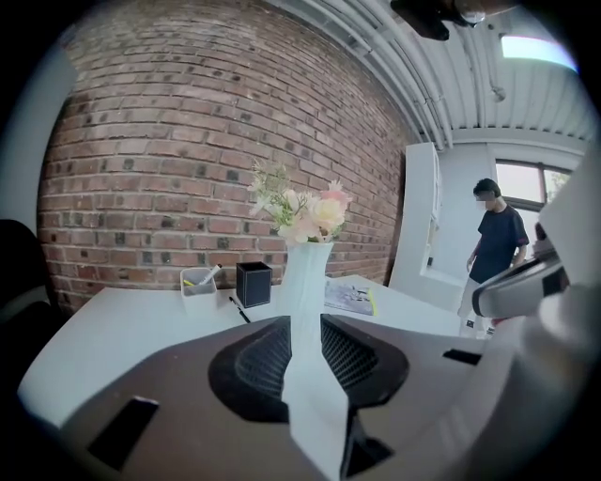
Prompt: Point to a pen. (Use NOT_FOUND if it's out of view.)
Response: column 237, row 308

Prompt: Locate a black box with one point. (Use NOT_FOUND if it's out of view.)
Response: column 254, row 284

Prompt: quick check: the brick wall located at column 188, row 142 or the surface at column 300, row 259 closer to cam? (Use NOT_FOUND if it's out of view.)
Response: The surface at column 300, row 259

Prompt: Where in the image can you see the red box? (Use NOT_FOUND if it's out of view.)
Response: NOT_FOUND

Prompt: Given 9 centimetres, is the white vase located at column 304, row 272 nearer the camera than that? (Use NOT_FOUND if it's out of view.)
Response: Nope

